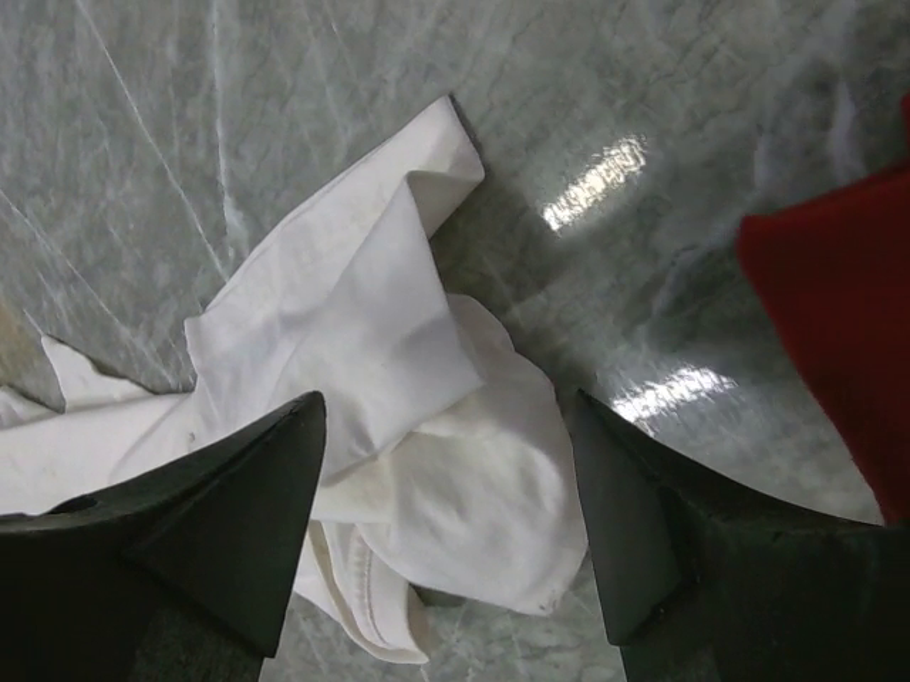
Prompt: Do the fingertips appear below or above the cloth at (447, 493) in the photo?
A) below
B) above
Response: B)

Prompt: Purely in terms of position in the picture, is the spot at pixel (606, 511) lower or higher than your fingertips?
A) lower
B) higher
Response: A)

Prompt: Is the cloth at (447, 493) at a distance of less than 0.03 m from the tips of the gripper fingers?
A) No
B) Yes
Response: A)

